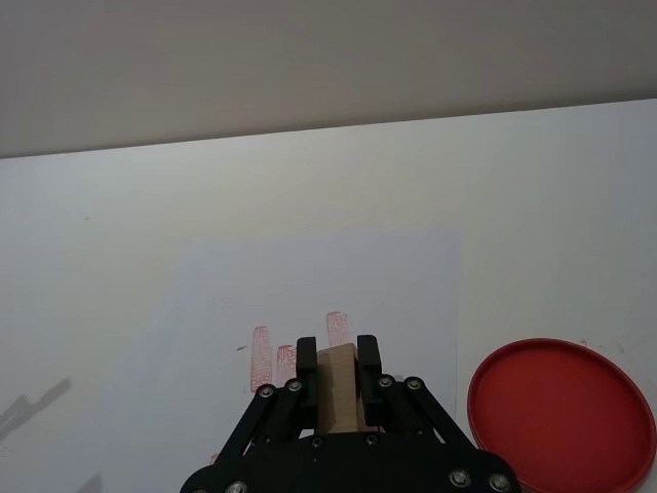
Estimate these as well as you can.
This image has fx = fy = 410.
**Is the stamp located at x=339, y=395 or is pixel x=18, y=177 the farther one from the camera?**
pixel x=18, y=177

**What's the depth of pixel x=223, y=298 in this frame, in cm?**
28.0

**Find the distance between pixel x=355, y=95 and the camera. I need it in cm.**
39.8

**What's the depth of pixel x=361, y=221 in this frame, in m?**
0.295

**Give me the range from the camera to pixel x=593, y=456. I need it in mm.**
168

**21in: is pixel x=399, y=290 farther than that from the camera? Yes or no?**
No.

